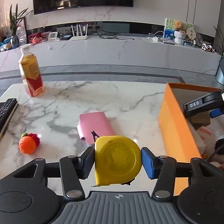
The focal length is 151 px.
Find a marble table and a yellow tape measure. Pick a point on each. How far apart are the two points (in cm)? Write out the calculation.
Marble table: pixel (70, 100), depth: about 45.5 cm
Yellow tape measure: pixel (118, 161), depth: about 12.6 cm
Gap in the image plane: about 17.3 cm
Depth gap = 45.5 - 12.6 = 32.9 cm
Total distance = sqrt(gap in the image plane^2 + depth gap^2) = sqrt(17.3^2 + 32.9^2) = 37.2 cm
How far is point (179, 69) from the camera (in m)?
1.651
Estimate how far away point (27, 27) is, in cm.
147.2
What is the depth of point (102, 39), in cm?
145.6
